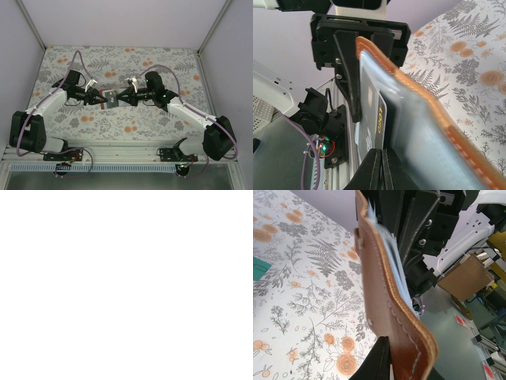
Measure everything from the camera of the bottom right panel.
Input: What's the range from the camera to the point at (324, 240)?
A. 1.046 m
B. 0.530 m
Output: B.
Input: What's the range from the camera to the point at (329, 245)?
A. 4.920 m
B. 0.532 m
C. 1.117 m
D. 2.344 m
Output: B.
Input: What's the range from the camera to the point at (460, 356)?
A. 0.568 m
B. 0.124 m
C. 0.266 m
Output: A.
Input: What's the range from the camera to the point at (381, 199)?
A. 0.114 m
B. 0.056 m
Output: A.
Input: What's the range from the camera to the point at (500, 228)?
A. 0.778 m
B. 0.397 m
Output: B.
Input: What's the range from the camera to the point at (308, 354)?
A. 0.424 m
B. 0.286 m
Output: B.
